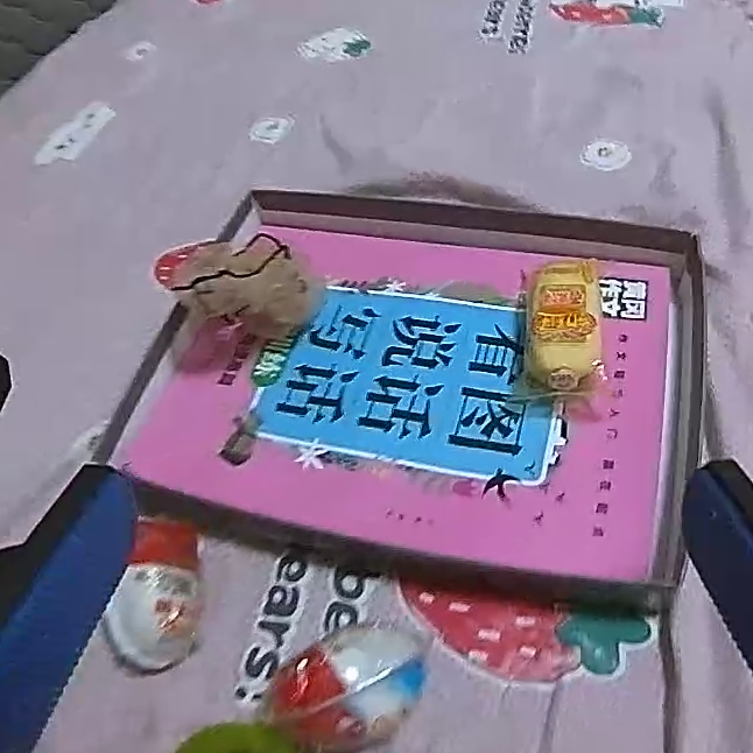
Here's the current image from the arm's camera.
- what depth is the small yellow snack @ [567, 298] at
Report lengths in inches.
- Approximately 15.4 inches
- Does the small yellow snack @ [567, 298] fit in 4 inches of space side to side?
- Yes
